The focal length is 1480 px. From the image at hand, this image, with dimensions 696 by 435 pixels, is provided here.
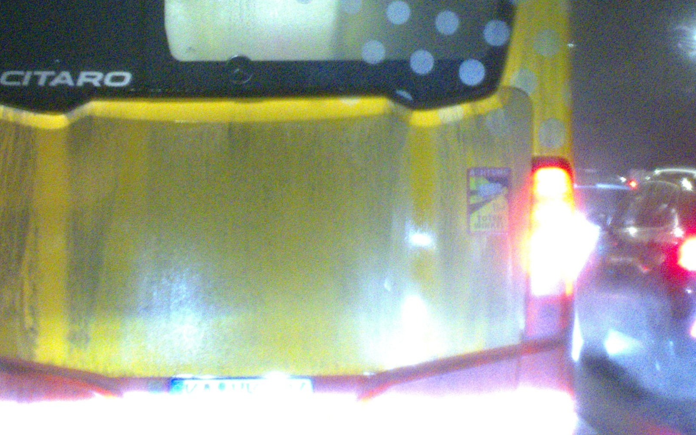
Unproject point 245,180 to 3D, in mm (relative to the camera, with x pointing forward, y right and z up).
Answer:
(5377, -370, 135)

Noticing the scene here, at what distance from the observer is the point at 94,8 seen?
212 inches

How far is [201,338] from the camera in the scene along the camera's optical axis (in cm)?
538

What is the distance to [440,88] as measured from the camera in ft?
17.8

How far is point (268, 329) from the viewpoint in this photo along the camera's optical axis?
5377mm

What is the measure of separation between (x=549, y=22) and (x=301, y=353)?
1.51 meters

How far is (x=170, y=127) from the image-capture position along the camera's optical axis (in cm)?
535

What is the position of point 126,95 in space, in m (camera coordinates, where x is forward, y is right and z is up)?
(5.37, -0.81, 0.44)

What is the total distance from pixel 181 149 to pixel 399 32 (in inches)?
35.4

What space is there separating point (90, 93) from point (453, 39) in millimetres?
1337

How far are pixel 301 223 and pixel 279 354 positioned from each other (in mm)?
478

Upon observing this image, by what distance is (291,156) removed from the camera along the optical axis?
5356mm

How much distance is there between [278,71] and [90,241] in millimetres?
918

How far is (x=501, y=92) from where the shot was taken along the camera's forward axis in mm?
5375

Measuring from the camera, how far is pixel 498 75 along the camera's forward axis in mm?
5381

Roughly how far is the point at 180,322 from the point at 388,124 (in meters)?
1.04

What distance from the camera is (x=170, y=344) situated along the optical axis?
538 centimetres

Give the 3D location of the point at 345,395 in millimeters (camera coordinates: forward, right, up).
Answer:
(5438, -8, -648)
